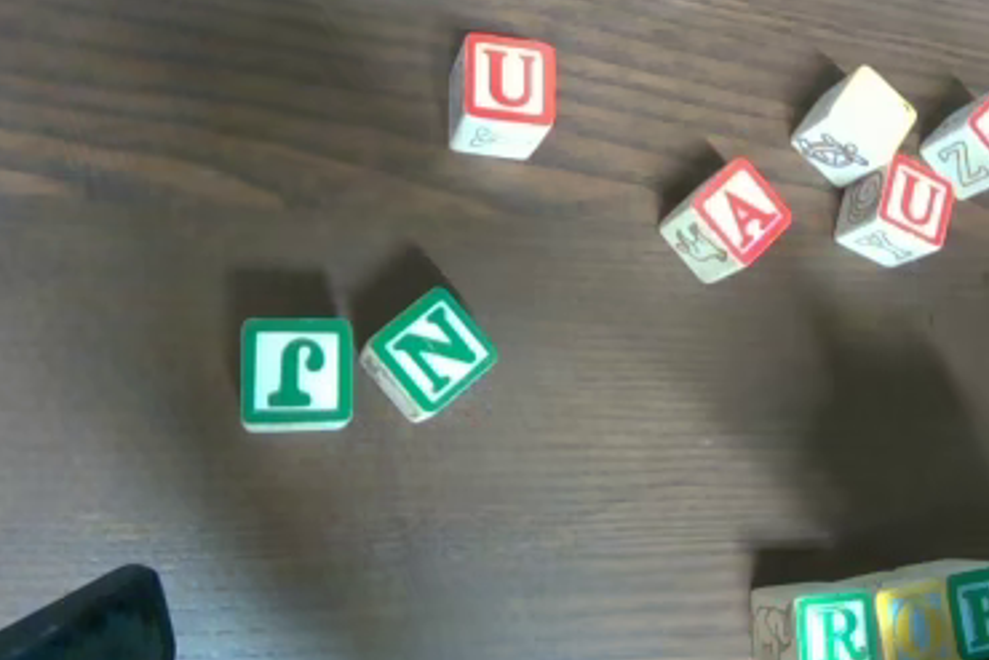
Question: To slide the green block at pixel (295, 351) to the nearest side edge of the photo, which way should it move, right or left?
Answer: Left

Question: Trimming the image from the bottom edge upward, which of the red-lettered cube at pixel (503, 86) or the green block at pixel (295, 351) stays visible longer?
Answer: The red-lettered cube

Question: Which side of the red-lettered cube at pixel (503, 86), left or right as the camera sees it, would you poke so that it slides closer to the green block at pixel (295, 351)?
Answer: Right

